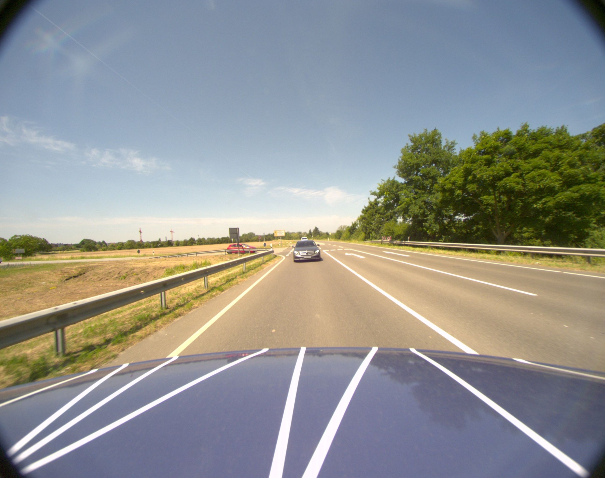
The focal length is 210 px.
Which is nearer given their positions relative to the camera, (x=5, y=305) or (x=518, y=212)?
(x=518, y=212)

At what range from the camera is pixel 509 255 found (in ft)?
41.9

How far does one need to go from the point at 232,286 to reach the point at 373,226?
120 feet

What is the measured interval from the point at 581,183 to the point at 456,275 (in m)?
10.1

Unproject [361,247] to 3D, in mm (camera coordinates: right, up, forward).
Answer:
(7716, -825, 28165)

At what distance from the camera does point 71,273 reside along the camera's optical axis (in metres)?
24.1

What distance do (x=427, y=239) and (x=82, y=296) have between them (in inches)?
1273

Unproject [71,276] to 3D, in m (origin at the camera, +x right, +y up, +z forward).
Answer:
(-25.79, -3.94, 23.62)

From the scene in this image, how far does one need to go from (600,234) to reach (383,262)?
439 inches

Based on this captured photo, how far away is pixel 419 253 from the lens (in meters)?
17.3

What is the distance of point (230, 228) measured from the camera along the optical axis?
24.6m

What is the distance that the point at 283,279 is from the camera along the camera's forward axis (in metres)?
9.18

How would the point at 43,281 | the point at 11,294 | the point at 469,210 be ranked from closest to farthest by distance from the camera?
1. the point at 469,210
2. the point at 11,294
3. the point at 43,281

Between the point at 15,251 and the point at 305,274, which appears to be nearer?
the point at 305,274

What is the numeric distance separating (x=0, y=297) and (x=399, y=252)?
3349cm

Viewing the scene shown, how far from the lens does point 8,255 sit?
51.3 m

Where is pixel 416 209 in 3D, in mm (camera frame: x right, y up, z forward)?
(10601, 2975, 19902)

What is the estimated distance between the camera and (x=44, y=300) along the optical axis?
16.8 meters

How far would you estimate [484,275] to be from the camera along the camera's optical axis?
26.8ft

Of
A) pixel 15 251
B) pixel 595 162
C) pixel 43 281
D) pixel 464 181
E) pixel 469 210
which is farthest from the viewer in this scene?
pixel 15 251

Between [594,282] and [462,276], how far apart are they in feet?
10.7

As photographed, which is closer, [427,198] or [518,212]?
[518,212]

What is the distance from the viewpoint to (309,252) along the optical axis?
1593 cm
